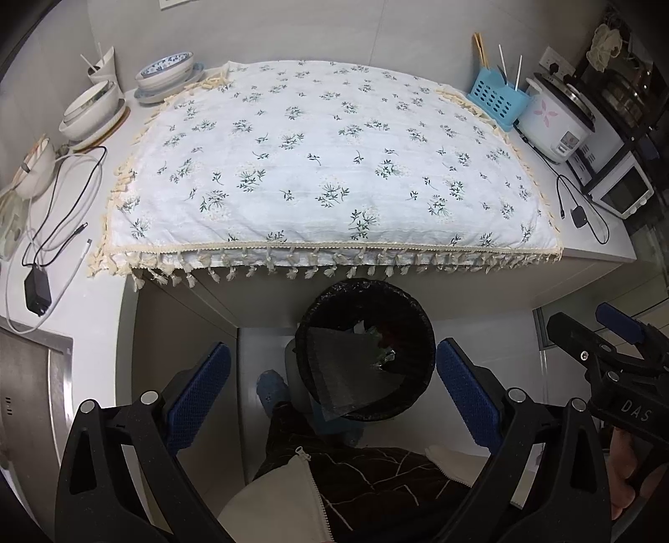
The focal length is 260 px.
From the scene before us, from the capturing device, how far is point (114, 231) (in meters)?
0.267

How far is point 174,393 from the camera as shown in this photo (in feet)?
0.219

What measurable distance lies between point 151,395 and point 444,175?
1.489 feet

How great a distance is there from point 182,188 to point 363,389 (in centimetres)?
48.8

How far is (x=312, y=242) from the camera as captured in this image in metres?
0.317

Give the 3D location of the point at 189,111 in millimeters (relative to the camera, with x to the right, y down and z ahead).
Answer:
(-291, -334, 387)

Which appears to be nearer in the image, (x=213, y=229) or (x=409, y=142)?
(x=213, y=229)

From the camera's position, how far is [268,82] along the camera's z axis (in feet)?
1.469

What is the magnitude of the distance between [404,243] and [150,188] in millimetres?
390

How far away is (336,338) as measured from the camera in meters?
0.521

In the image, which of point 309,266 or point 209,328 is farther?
point 209,328

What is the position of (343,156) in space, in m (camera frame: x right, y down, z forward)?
(0.017, -0.181, 0.364)

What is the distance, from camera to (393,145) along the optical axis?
0.392m

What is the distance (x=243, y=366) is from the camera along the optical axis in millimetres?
1016

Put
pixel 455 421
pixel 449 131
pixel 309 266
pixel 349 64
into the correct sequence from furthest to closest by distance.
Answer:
pixel 455 421
pixel 349 64
pixel 449 131
pixel 309 266

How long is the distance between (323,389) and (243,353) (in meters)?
0.712

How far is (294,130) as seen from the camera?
0.379 meters

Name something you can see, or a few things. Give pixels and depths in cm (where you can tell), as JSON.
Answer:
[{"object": "worktop", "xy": [593, 250]}, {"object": "floral cloth", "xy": [330, 166], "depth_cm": 35.3}, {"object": "black-lined trash bin", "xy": [368, 292], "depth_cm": 53.2}]
